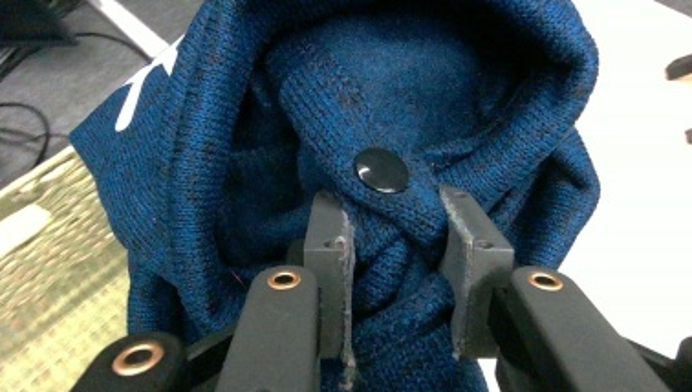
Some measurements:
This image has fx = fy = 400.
> Compute the depth of the spot at <500, 81> in camera coordinates.
10.4 cm
> What's the distance to the spot at <592, 123> from the camera position?
41.0 cm
> What's the range from the camera to the spot at <548, 314>?
6.1 cm
> Can you measure the spot at <500, 81> to the spot at <548, 314>?
6.6 cm
> Find out if the spot at <387, 277> is farther than 6 cm from the camera
(Y/N)
Y
> Give me the depth of the spot at <101, 87>.
131.9 cm
> What depth would a depth sensor at the camera report for the spot at <37, 83>?
135.2 cm
> Tell me the distance from the viewpoint to the spot at <425, 363>.
8.4 cm
